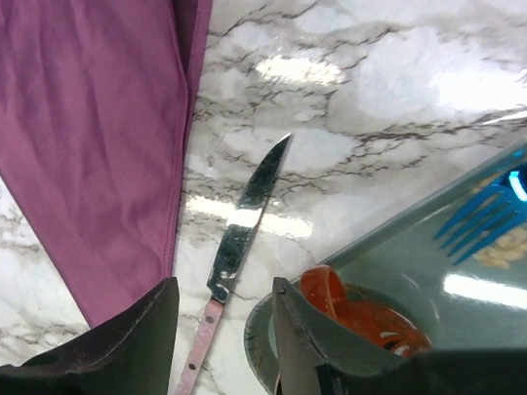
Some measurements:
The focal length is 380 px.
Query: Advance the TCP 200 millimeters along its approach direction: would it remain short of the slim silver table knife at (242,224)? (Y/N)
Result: N
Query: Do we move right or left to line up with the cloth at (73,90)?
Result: My answer: left.
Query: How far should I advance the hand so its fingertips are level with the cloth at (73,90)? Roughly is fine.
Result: Roughly 163 millimeters.
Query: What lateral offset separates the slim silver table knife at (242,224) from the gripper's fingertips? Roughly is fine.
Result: Best guess: 8 millimeters to the right.
